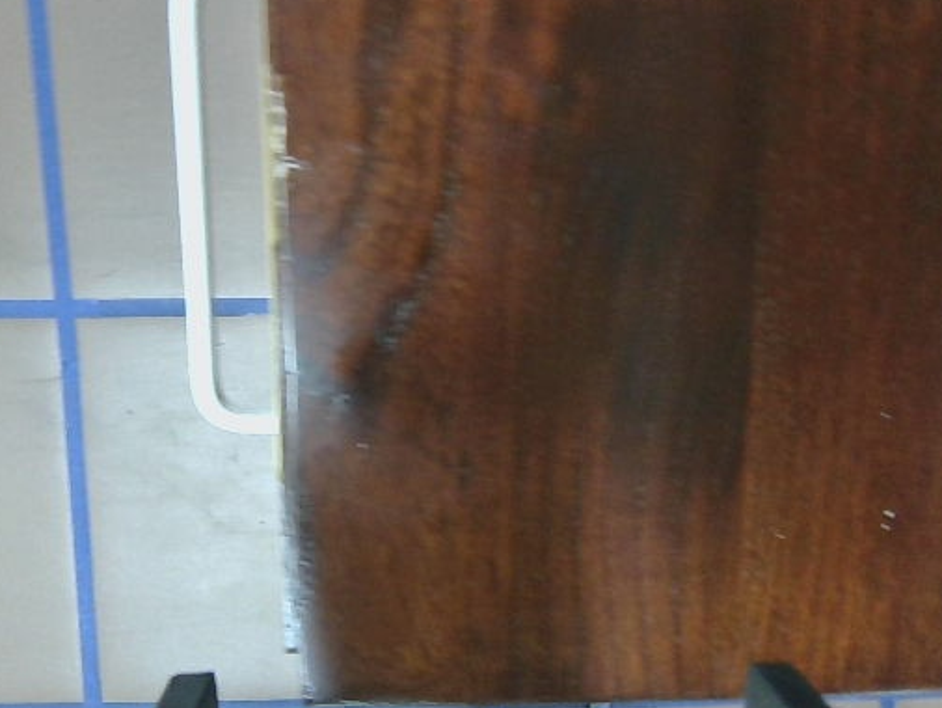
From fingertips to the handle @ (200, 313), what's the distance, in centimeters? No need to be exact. 21
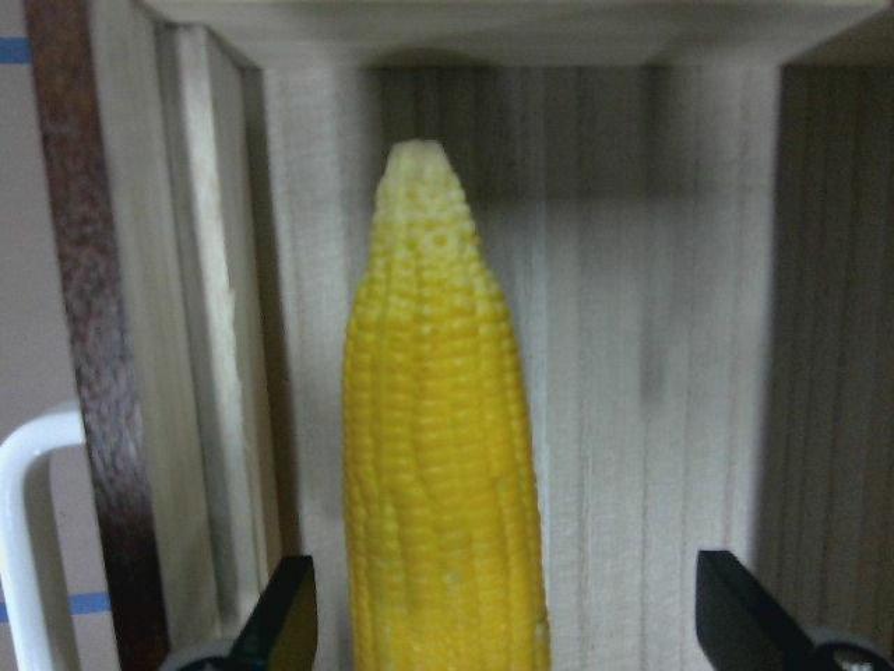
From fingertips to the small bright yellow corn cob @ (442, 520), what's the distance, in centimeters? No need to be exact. 3
